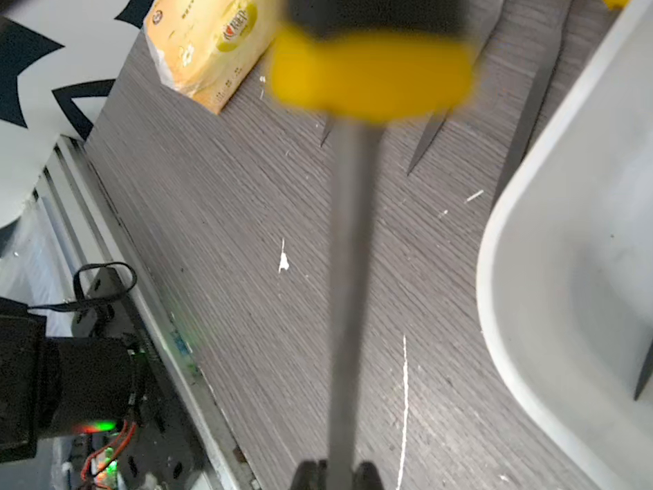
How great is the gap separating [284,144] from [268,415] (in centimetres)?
16.4

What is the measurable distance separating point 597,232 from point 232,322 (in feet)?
0.762

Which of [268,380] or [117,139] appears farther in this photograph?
[117,139]

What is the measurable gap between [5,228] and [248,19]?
1.471 ft

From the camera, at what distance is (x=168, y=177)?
1.330ft

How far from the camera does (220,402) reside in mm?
320

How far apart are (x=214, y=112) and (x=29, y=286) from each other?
0.320 m

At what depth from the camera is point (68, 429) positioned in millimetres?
319

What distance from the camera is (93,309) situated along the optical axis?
404 mm

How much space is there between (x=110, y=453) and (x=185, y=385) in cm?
7.5

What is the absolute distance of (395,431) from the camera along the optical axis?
23.6 cm

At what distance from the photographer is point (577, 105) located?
0.136 meters

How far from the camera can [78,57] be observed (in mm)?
517

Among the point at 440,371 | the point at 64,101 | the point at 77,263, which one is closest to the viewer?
the point at 440,371

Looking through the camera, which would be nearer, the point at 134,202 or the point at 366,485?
the point at 366,485

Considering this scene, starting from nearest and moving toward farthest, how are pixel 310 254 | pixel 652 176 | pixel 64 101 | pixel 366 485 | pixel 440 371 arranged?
pixel 366 485, pixel 652 176, pixel 440 371, pixel 310 254, pixel 64 101

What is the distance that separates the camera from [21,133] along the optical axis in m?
0.530

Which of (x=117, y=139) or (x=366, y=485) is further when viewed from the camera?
(x=117, y=139)

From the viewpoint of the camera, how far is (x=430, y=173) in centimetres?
24.3

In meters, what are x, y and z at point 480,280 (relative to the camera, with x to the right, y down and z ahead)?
(0.050, 0.011, 0.150)

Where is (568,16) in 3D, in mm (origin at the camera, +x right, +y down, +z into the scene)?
(114, -100, 208)

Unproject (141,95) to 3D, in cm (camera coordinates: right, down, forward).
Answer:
(-18.1, -13.8, 45.6)

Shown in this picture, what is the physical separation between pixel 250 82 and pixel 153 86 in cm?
14.3
